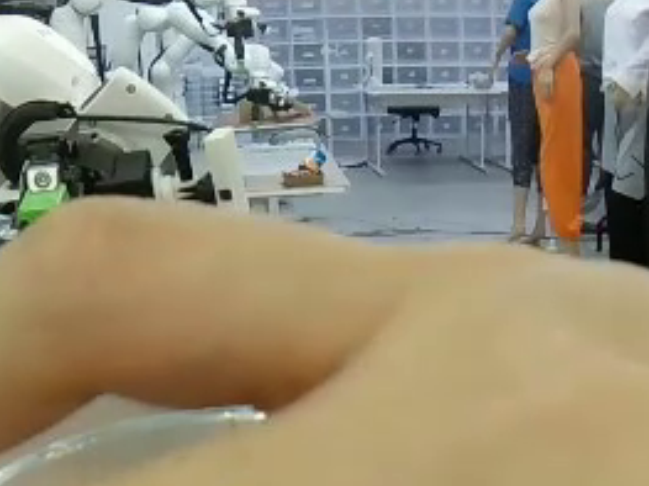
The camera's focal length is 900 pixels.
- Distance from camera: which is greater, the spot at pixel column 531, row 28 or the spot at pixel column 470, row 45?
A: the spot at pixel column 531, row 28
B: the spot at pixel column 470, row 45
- B: the spot at pixel column 470, row 45
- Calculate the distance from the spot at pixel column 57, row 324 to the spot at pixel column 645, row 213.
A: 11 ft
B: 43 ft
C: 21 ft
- A: 11 ft
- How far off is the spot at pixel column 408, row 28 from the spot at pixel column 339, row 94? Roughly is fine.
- 2 ft.
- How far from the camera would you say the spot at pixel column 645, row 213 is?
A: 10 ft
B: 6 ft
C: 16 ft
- A: 10 ft
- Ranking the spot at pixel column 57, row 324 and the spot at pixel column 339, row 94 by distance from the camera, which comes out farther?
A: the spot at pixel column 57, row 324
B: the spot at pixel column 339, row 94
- B: the spot at pixel column 339, row 94
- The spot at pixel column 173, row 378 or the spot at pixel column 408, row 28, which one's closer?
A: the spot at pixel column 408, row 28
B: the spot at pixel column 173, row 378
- B: the spot at pixel column 173, row 378
